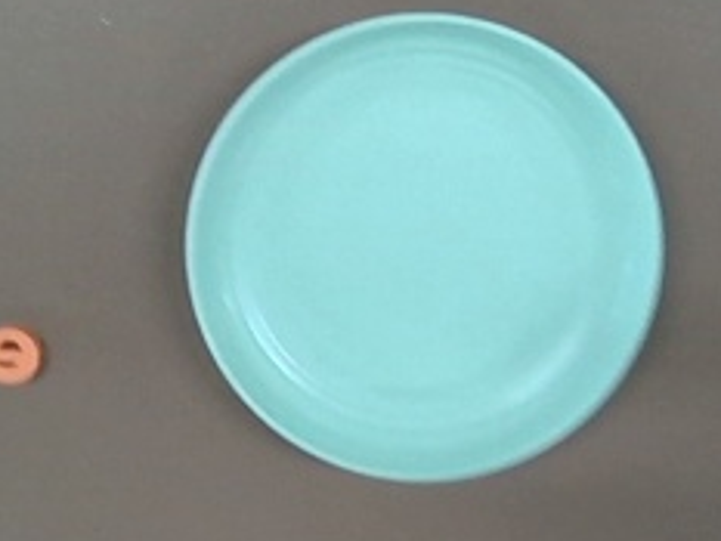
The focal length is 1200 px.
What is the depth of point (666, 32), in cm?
50.4
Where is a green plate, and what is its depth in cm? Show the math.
Location: (428, 245)
Edges: (257, 79), (592, 414)
Span in the image = √((592 - 257)² + (414 - 79)²) = 474 px
Physical span ≈ 20.1 cm
Distance from the camera = focal length × physical span / span in the image = 1200 × 20.1 / 474 = 50.9 cm
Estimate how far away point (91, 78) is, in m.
0.516
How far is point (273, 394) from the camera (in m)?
0.528
